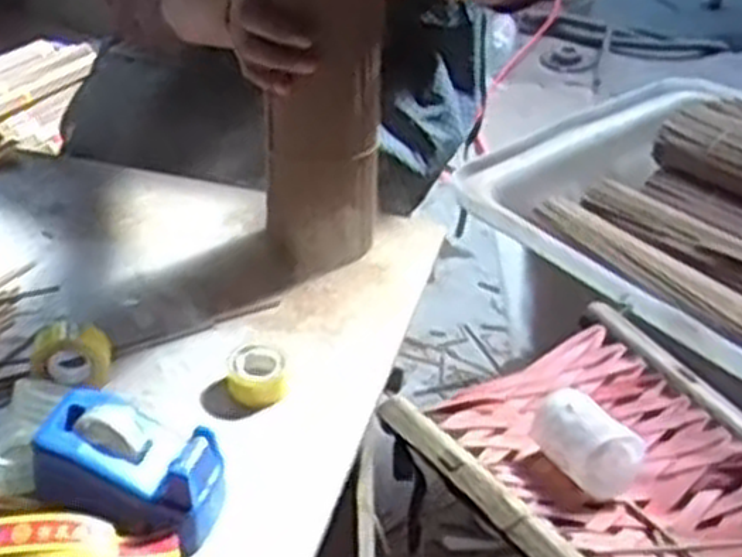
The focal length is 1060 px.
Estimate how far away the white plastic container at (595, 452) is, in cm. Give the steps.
Opposite edges: (538, 405), (633, 483)
True size ≈ 9.1 cm
Size in pixels = √((633 - 538)² + (483 - 405)²) = 123 px
Depth = focal length × true size / size in pixels = 1060 × 9.1 / 123 = 78.4 cm
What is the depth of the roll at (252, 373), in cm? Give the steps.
Opposite edges: (256, 344), (256, 410)
True size ≈ 4.2 cm
Size in pixels = 410 - 344 = 66 px
Depth = focal length × true size / size in pixels = 1060 × 4.2 / 66 = 67.5 cm
